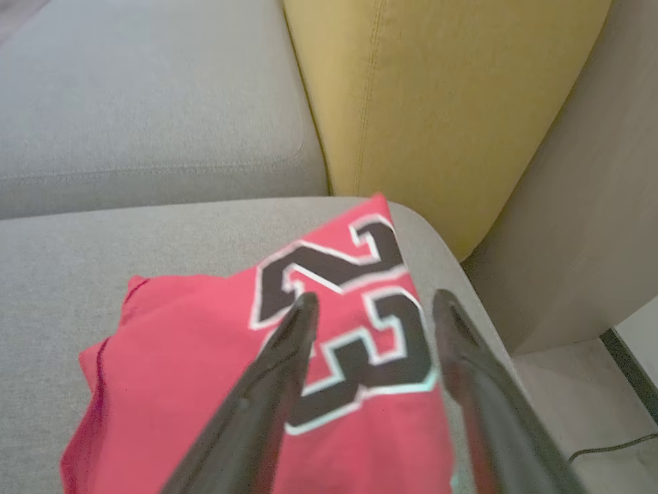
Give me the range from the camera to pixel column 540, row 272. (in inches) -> ~21.7 in
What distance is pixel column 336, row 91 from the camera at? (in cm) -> ~46.6 cm
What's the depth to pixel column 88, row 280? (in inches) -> ~11.5 in
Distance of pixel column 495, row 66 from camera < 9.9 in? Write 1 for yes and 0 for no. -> 0
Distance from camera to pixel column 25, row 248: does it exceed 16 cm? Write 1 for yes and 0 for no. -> 1
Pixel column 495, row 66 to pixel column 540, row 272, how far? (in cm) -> ~35.5 cm
